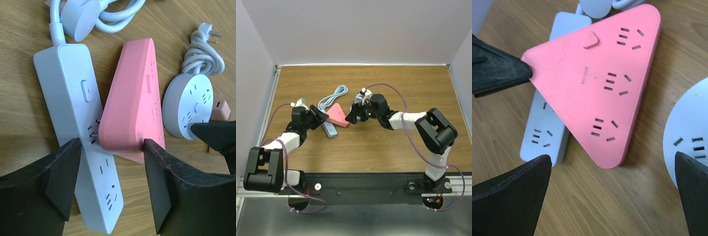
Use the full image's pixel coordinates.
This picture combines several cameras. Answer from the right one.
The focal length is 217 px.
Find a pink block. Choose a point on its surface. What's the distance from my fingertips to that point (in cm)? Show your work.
Where the fingertips would meet: at (612, 158), depth ≈ 14.9 cm
Pink block: at (602, 80), depth ≈ 19.1 cm
Forward = object depth − fingertip depth = 19.1 − 14.9 = 4.2 cm
Right of the fingertips ≈ -0.9 cm
Down from the fingertips ≈ -6.4 cm
Total distance = √(forward² + right² + down²) = √(4.2² + (-0.9)² + (-6.4)²) = 7.7 cm
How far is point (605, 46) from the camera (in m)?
0.193
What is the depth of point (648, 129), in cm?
20.6
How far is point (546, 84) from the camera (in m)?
0.197
